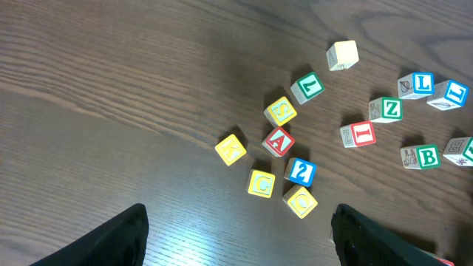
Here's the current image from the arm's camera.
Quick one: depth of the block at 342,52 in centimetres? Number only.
32.6
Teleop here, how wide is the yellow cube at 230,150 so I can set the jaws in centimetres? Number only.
2.9
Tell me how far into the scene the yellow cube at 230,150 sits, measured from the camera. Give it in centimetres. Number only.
30.5
